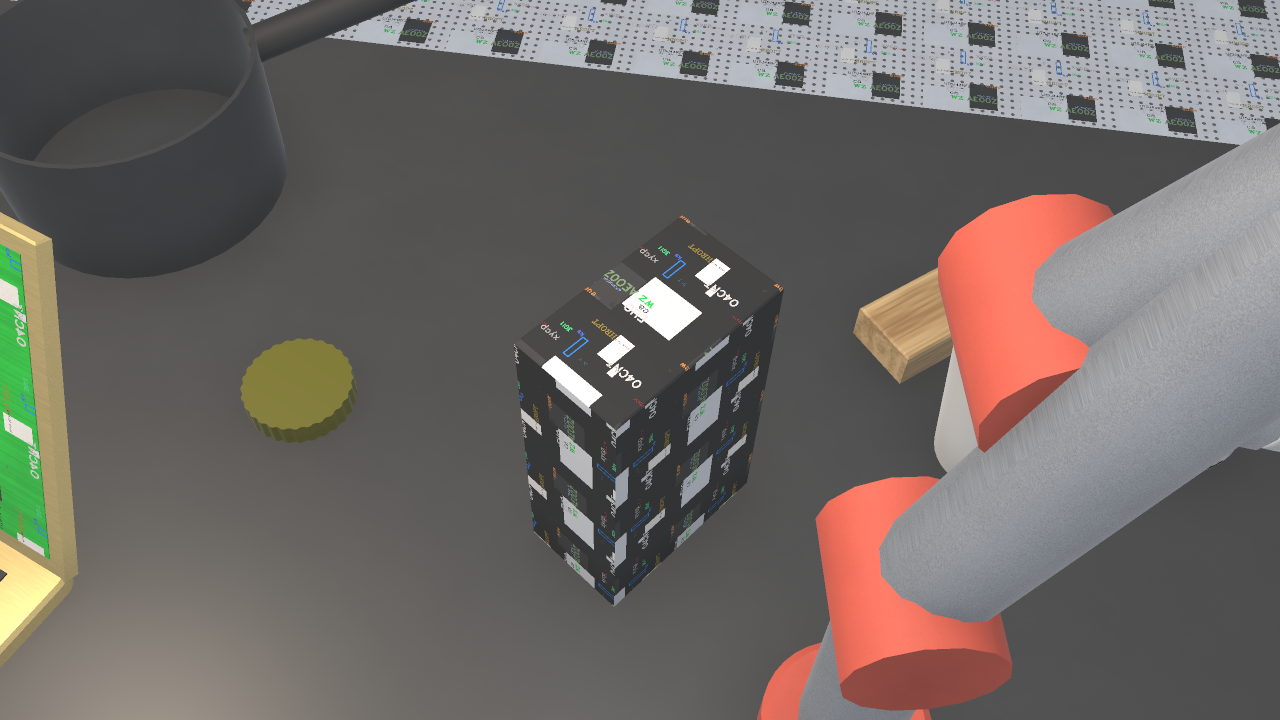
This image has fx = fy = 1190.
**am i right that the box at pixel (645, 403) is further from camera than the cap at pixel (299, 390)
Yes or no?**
No.

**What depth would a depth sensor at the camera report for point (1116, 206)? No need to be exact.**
That's 77 cm.

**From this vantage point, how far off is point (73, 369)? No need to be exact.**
Looks like 68 cm.

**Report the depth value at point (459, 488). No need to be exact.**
I'd say 64 cm.

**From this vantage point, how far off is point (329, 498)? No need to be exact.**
63 cm, roughly.

